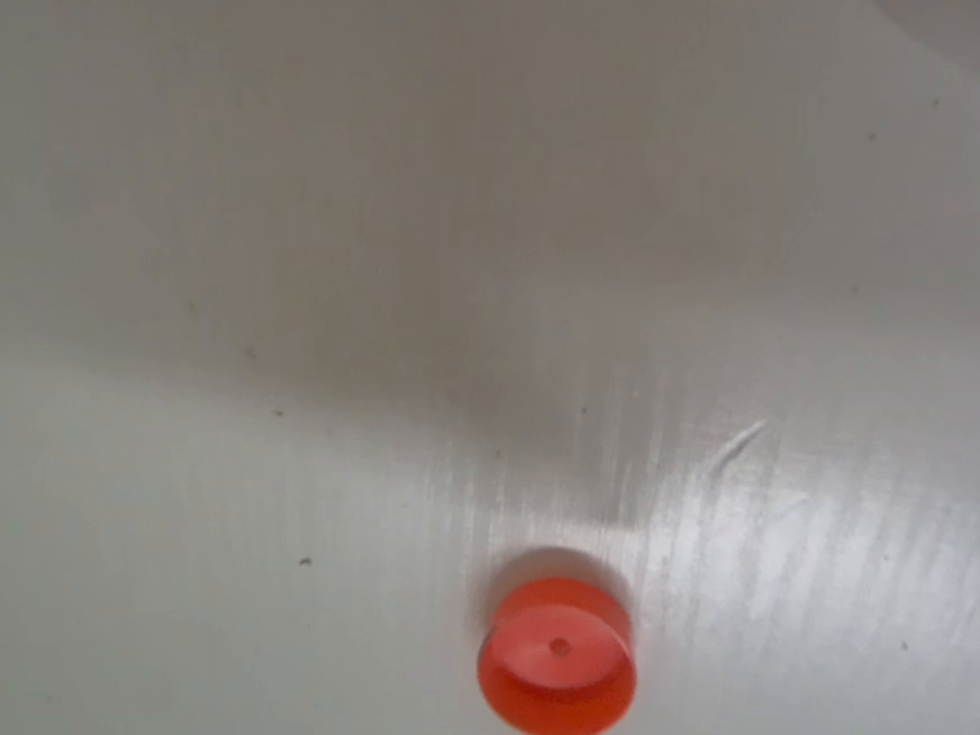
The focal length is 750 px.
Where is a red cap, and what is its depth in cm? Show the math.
Pixel: (553, 671)
Opposite edges: (479, 659), (632, 659)
Span in pixels = 632 - 479 = 153 px
Real span ≈ 2.6 cm
Distance = focal length * real span / span in pixels = 750 * 2.6 / 153 = 12.7 cm
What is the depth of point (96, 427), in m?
0.120
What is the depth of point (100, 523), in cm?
12.7
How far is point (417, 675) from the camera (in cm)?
13.5
